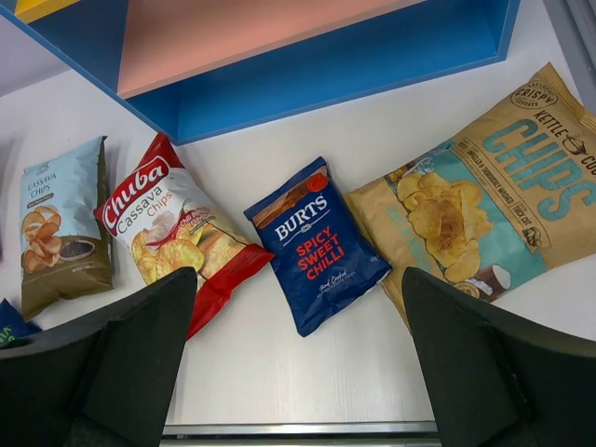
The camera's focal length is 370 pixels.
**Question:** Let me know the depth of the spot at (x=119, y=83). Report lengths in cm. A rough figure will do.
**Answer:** 49

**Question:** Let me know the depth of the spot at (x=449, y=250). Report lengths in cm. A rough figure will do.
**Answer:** 37

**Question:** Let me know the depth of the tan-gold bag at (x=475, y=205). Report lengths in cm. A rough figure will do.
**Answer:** 36

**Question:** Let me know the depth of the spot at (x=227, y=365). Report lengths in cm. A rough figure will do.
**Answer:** 48

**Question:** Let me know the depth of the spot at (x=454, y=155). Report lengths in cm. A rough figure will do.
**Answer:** 39

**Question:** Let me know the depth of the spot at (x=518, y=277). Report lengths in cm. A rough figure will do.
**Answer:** 35

